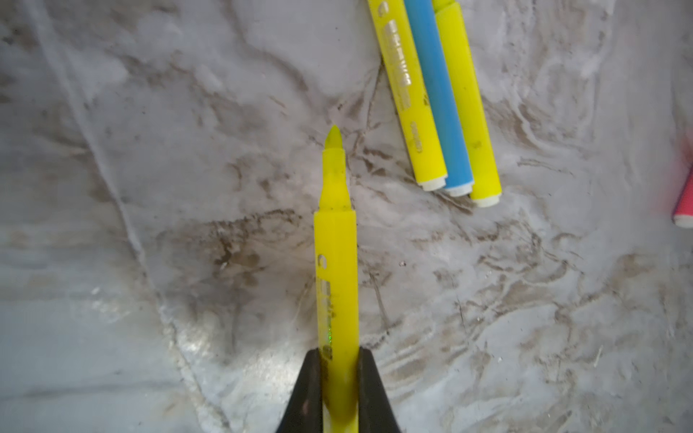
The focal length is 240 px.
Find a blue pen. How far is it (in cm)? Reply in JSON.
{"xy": [441, 119], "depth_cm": 12.5}
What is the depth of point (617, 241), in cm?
19.7
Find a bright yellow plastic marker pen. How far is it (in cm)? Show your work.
Pixel: (335, 215)
Edge pixels: (316, 280), (357, 278)
Size in pixels = √((357 - 316)² + (280 - 278)²) = 41 px
Actual size ≈ 1.4 cm
Depth = focal length · actual size / size in pixels = 240 · 1.4 / 41 = 8.2 cm
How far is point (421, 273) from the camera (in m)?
0.143
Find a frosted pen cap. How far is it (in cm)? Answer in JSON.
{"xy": [460, 190], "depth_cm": 13.2}
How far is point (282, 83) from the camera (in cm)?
11.2
